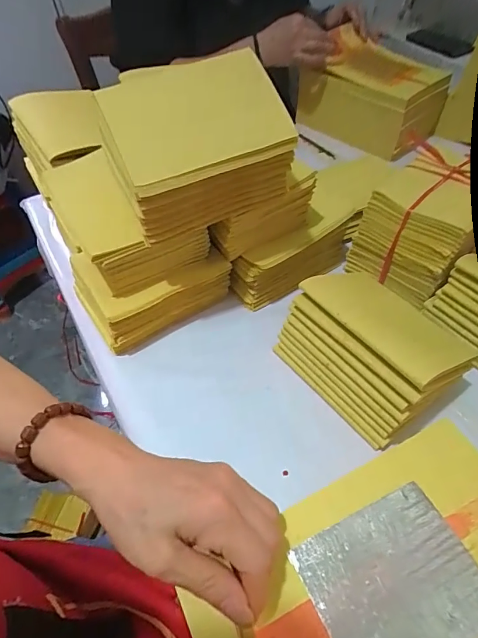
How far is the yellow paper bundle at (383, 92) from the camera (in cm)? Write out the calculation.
Edges: (300, 70), (436, 128)
Physical size ≈ 29.7 cm
Size in pixels = sqrt((436 - 300)^2 + (128 - 70)^2) = 148 px
Focal length ≈ 410 px
Depth = focal length * physical size / size in pixels = 410 * 29.7 / 148 = 82.3 cm
